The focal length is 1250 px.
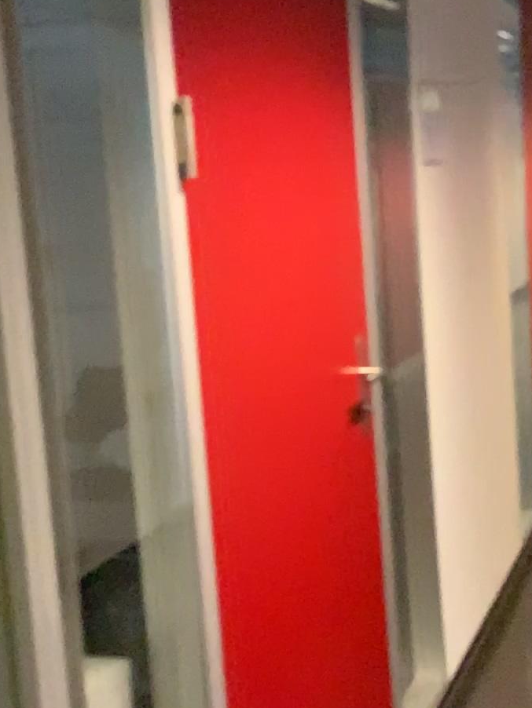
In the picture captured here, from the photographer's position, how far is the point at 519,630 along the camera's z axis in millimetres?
3942

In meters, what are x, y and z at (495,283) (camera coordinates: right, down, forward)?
(0.76, -0.23, 4.18)

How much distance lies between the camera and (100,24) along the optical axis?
5.88 ft

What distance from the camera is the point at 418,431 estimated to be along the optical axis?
10.7ft

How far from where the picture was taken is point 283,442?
227 cm

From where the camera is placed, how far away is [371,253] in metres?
3.08

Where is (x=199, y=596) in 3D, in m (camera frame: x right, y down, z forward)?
(-0.10, 0.37, 1.91)

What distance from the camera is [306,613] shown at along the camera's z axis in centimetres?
236

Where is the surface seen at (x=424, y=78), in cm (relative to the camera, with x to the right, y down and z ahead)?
(42, -73, 329)

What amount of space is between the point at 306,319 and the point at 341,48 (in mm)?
644

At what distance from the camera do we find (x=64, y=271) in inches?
74.4

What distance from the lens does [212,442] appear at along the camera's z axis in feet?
6.39

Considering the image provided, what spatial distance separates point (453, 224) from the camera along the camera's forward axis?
359cm
